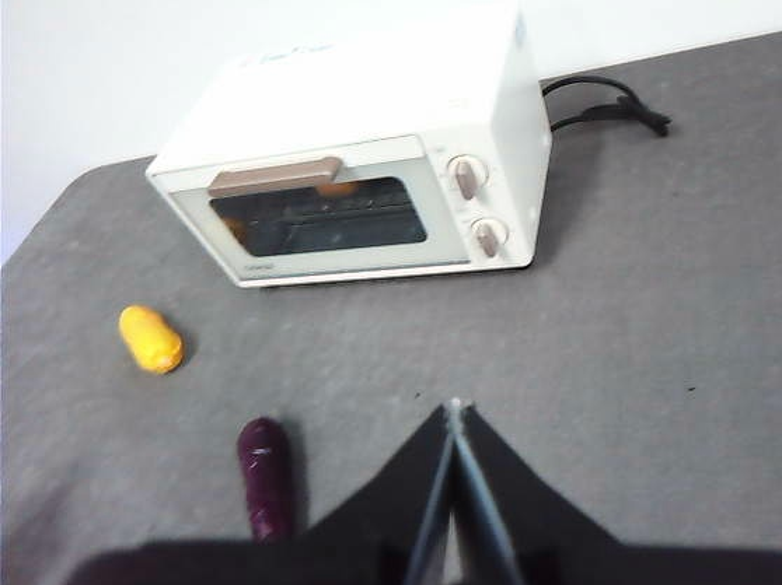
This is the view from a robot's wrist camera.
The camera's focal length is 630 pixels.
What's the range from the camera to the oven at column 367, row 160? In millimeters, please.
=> 563
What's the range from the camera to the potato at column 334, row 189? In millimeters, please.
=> 602
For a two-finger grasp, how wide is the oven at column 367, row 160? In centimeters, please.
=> 25
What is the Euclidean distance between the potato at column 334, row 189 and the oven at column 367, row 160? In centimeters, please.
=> 6
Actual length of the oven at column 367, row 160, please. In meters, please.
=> 0.40
